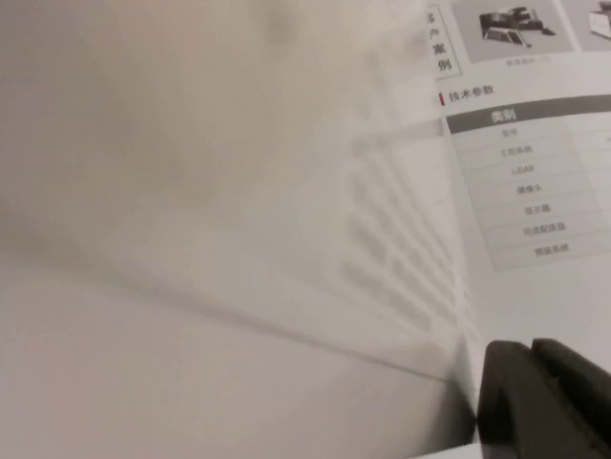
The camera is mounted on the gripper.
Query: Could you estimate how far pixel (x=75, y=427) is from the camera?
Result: Pixel (x=75, y=427) sits about 169mm away.
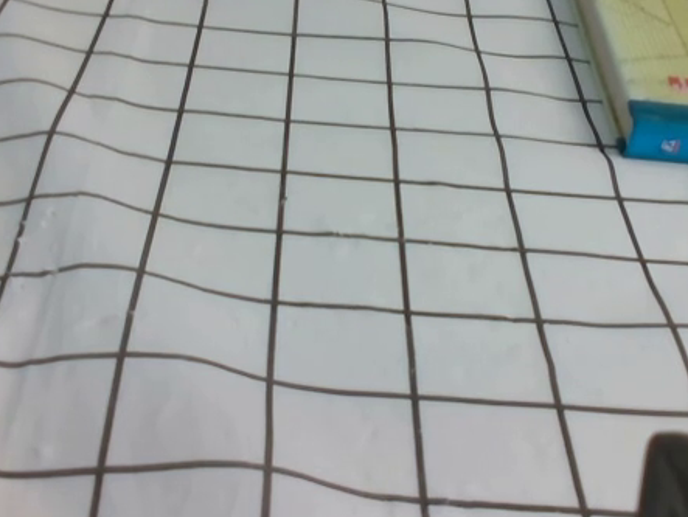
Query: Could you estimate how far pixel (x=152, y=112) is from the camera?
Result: Pixel (x=152, y=112) sits about 410mm away.
